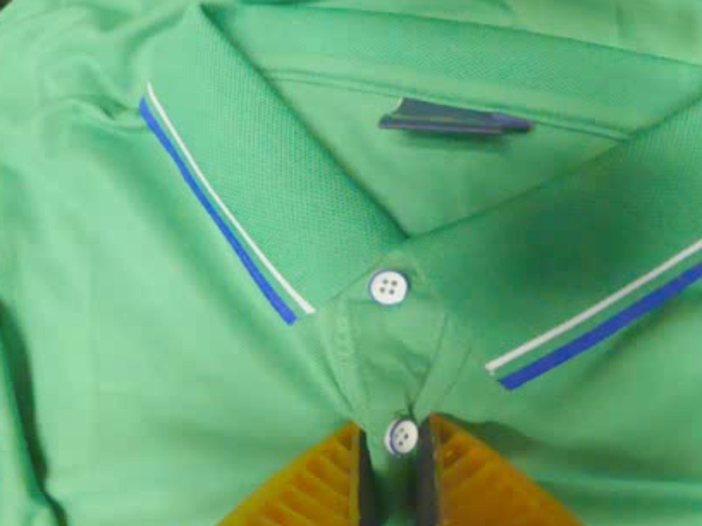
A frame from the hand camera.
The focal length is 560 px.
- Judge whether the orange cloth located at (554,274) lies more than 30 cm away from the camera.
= Not in this picture.
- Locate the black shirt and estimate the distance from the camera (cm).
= No black shirt in view.
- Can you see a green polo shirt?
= Yes.
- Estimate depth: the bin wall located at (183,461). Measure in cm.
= Can't see any bin wall.
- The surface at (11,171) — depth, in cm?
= 17.4
